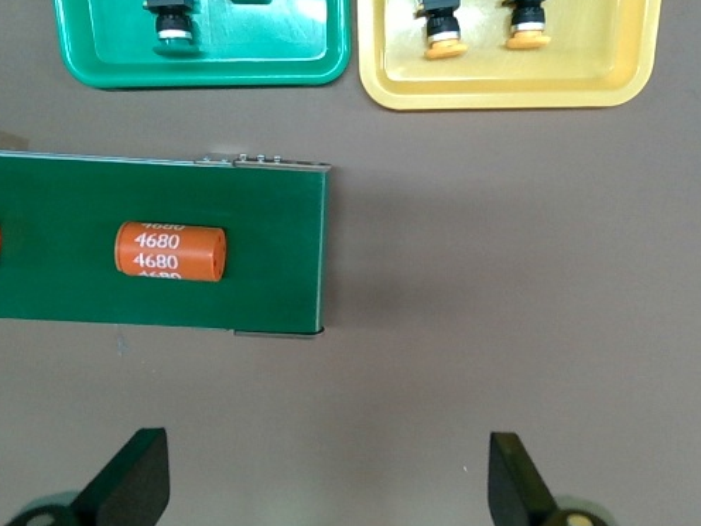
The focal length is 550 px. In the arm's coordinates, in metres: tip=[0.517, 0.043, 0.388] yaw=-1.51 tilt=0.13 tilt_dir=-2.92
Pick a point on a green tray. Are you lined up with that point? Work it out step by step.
Green tray: pixel (291, 40)
Where the gripper would land: (345, 210)
Gap right in the image: about -0.045 m
Gap up in the image: about 0.160 m
Image right, in the arm's axes = (cos(yaw), sin(yaw)) = (cos(-1.51), sin(-1.51)) = (0.061, -0.998)
Image up, in the arm's axes = (-sin(yaw), cos(yaw)) = (0.998, 0.061)
Move = gap right * image right + gap up * image up = -0.045 * (0.061, -0.998) + 0.160 * (0.998, 0.061) = (0.157, 0.055) m
New position = tip + move = (0.517, 0.043) + (0.157, 0.055) = (0.674, 0.098) m
Distance to move = sqrt(0.157^2 + 0.055^2) = 0.166 m
Lined up (within 0.02 m)? 0.166 >= 0.02, so no
